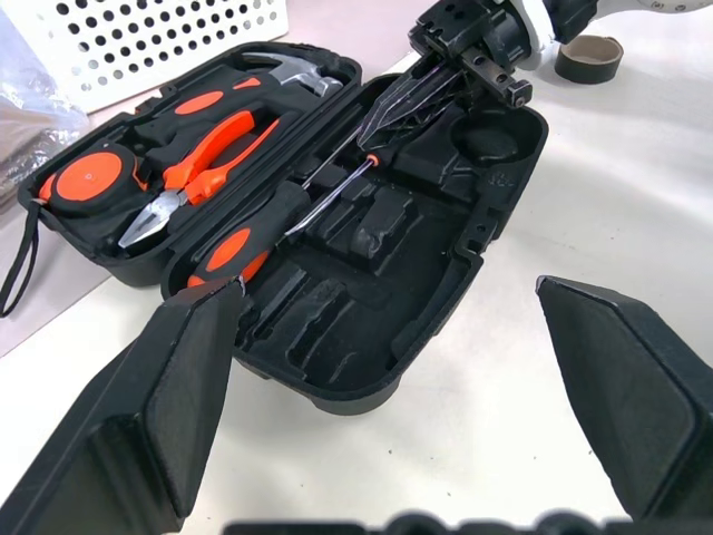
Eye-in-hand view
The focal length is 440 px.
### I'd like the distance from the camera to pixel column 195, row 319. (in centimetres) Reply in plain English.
The distance from the camera to pixel column 195, row 319 is 7.6 centimetres.

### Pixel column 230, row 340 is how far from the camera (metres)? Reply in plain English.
The distance from the camera to pixel column 230, row 340 is 0.095 metres.

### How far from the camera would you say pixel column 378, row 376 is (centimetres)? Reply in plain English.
The depth of pixel column 378, row 376 is 22.3 centimetres.

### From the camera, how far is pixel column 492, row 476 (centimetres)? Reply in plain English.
From the lens, pixel column 492, row 476 is about 21.0 centimetres away.

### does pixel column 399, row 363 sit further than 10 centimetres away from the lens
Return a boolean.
True

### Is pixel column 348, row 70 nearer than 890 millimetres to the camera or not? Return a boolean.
True

